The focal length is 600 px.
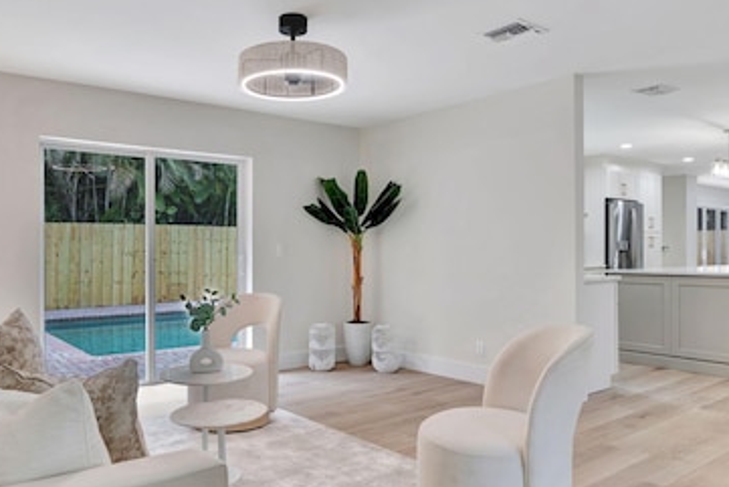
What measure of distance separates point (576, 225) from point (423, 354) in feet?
6.51

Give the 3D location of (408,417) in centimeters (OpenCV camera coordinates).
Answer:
(30, 123, 426)

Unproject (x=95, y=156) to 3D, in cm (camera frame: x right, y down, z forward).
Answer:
(-220, -71, 477)

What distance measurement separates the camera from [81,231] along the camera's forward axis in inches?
184

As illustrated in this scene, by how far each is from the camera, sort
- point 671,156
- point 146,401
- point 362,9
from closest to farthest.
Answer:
point 362,9 → point 146,401 → point 671,156

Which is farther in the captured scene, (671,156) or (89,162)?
(671,156)

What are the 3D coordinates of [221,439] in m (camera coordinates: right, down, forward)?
(-0.70, 0.95, 2.85)

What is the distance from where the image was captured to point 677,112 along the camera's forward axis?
5.80 meters

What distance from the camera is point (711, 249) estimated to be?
11.4 m

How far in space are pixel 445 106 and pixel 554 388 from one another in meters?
3.77

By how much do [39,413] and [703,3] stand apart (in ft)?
11.7

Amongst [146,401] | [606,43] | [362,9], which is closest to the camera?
[362,9]

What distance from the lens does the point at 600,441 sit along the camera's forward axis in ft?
12.4

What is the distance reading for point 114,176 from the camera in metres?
4.85

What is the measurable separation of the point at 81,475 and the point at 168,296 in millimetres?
4030

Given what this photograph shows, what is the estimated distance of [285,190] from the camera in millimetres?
5831

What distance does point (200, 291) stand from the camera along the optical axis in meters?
5.28

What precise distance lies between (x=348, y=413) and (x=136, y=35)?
9.43 ft

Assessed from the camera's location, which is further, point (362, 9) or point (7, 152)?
point (7, 152)

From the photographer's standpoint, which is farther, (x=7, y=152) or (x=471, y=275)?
(x=471, y=275)

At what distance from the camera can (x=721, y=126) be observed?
21.1ft

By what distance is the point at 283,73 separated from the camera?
2.96 m

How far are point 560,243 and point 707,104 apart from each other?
2.10m
